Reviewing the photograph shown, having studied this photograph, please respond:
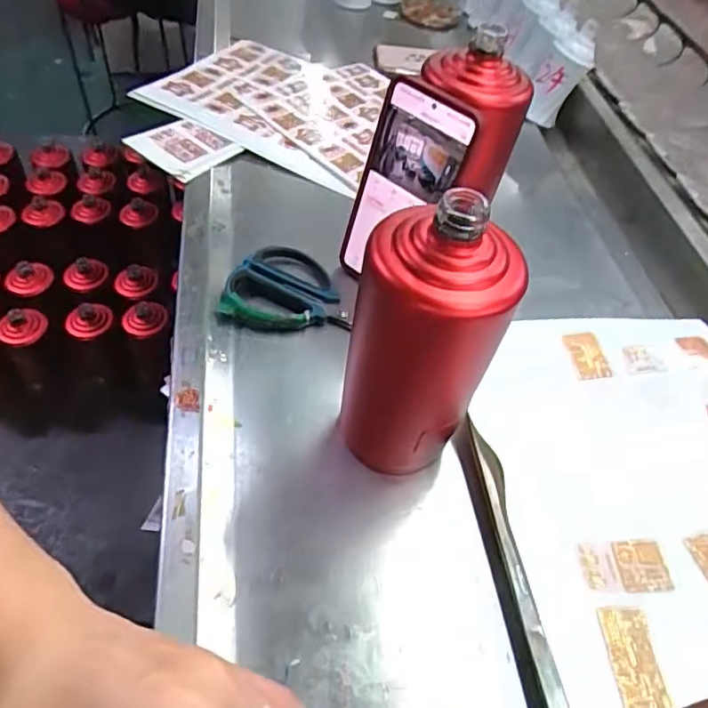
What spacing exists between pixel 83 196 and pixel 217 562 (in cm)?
105.2

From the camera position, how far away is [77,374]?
110.0 cm

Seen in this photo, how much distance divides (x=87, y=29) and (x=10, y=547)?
163.5 centimetres

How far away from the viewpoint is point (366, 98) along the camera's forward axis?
753 mm

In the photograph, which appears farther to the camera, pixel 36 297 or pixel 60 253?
pixel 60 253

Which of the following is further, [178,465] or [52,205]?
[52,205]

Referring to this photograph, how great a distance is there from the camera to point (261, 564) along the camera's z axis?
0.370 metres

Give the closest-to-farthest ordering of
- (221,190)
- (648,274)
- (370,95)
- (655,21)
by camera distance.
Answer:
(221,190), (648,274), (370,95), (655,21)

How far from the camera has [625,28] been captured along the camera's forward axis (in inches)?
36.98

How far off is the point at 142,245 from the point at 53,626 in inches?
43.56

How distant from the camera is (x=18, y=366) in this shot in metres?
1.083

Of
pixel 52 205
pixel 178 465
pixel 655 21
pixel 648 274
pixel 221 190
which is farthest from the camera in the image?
pixel 52 205

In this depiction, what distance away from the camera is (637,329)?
0.496 meters

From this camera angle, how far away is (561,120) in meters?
0.857

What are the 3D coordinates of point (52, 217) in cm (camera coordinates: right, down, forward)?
(-59.4, -26.9, 119.8)

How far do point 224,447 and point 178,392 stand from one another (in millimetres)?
55

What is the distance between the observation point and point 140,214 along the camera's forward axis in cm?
122.6

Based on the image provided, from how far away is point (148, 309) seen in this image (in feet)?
3.438

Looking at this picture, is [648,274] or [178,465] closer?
[178,465]

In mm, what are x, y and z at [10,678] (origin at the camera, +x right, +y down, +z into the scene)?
(-128, 120, 226)

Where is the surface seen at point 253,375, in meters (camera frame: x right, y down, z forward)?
(-0.078, 0.017, 0.468)

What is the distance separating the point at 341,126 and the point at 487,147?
294 millimetres
